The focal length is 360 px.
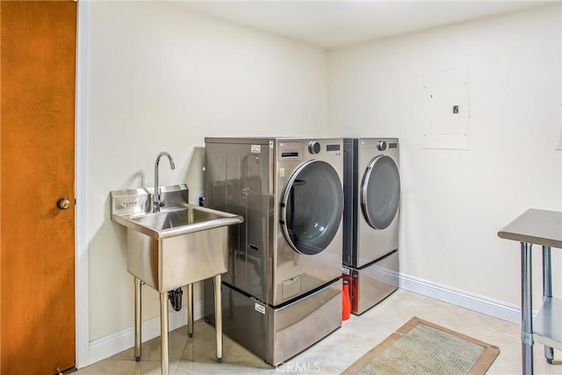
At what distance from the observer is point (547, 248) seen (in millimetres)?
2021

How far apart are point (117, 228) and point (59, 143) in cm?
60

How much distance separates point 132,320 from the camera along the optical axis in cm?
233

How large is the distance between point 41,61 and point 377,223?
2434mm

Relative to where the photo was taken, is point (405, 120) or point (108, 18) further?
point (405, 120)

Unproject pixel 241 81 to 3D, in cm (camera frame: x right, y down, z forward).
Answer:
(-32, -86, 287)

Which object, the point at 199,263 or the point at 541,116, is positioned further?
the point at 541,116

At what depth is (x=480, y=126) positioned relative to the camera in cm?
273

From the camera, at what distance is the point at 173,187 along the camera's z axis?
246 cm

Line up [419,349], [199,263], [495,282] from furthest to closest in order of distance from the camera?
[495,282], [419,349], [199,263]

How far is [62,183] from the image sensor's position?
6.54ft

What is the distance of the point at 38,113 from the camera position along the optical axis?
73.9 inches

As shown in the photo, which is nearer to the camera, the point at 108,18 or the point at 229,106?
the point at 108,18

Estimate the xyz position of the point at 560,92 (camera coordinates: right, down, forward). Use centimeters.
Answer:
(188, -64, 239)

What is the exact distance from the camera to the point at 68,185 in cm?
202

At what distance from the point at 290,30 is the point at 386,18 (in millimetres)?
787

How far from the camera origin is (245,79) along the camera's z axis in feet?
9.52

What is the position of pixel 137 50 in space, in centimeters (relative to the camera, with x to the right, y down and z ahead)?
(-91, -87, 225)

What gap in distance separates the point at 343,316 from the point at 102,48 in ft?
8.04

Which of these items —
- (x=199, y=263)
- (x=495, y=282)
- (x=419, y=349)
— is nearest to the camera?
(x=199, y=263)

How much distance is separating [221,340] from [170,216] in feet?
2.85

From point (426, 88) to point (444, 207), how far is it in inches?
40.0

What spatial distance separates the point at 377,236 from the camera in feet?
9.50
